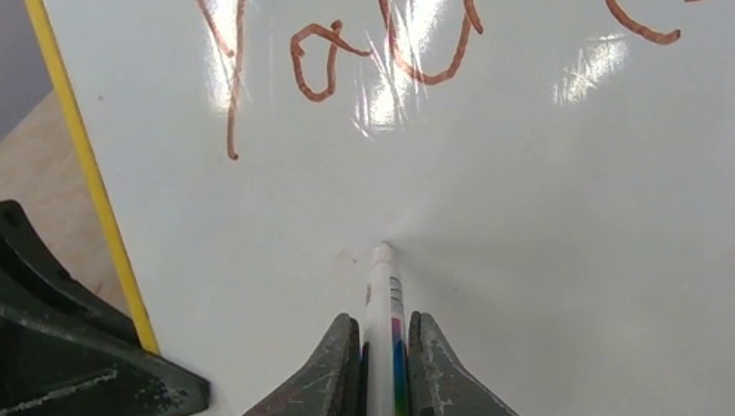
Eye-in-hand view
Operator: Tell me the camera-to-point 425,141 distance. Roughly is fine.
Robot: ~21 centimetres
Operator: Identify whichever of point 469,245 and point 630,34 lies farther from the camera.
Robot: Point 469,245
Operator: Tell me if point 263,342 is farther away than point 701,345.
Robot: Yes
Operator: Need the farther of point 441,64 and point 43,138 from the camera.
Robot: Point 43,138
